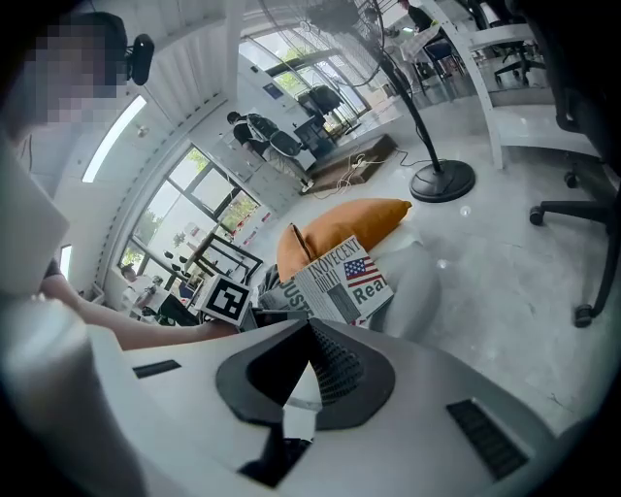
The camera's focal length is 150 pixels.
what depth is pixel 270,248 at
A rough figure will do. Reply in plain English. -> Around 2.1 m.
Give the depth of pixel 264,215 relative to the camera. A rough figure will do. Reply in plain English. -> It's roughly 2.9 m from the lens.
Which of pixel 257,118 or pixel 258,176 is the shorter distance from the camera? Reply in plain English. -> Going with pixel 257,118.
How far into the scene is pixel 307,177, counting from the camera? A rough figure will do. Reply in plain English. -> I'd estimate 2.2 m.
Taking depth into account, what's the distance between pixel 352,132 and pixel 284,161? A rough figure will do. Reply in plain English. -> Estimated: 1.5 m.
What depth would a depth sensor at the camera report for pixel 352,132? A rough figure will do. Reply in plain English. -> About 2.3 m.
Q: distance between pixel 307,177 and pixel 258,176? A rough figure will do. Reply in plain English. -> About 1.0 m apart.
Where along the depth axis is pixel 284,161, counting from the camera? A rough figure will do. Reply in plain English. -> The camera is 2.0 m from pixel 284,161.
